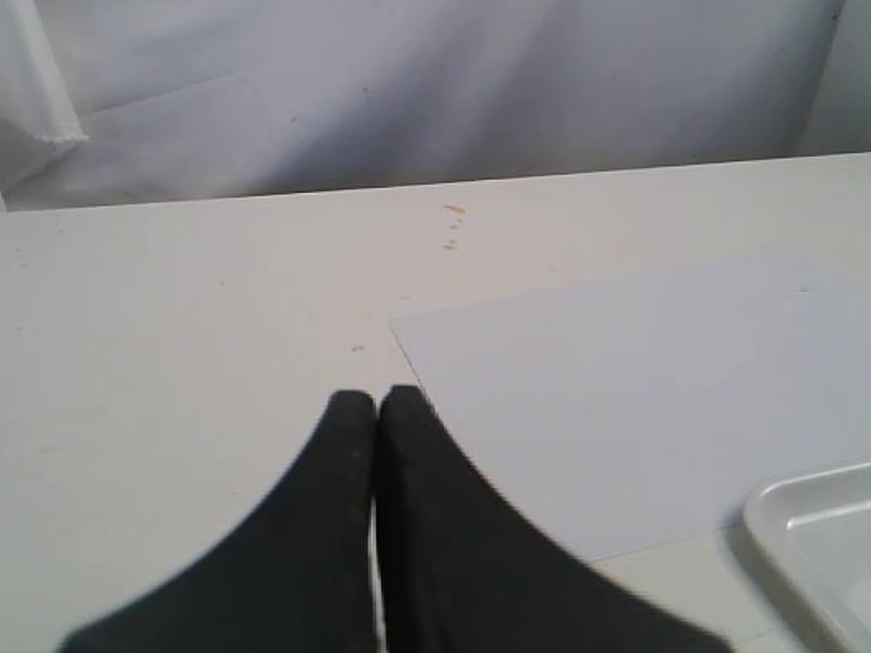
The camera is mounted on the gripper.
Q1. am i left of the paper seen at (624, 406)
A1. Yes

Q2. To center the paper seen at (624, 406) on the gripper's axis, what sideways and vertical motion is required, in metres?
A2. Right: 0.135 metres, then down: 0.155 metres

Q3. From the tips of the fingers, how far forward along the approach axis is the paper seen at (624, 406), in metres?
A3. ~0.283 metres

